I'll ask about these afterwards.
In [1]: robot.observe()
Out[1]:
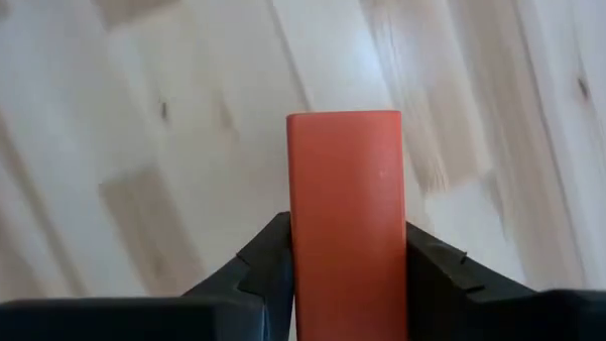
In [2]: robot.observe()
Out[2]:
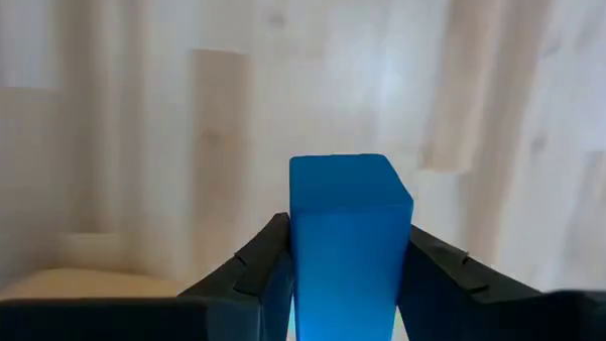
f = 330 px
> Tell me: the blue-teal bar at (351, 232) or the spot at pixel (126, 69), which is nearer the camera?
The blue-teal bar at (351, 232)
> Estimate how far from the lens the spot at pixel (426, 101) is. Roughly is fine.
Approximately 25 centimetres
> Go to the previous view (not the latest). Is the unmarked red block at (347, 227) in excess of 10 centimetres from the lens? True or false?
False
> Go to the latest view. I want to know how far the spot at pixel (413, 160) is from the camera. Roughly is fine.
Approximately 26 centimetres
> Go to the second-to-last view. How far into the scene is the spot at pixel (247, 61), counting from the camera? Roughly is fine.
Approximately 18 centimetres
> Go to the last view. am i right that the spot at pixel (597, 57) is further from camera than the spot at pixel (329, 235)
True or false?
True
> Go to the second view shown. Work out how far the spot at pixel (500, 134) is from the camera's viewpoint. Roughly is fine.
Approximately 26 centimetres
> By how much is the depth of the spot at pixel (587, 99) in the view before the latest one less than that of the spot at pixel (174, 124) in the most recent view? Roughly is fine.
6 centimetres
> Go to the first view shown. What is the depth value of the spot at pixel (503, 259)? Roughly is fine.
Approximately 19 centimetres
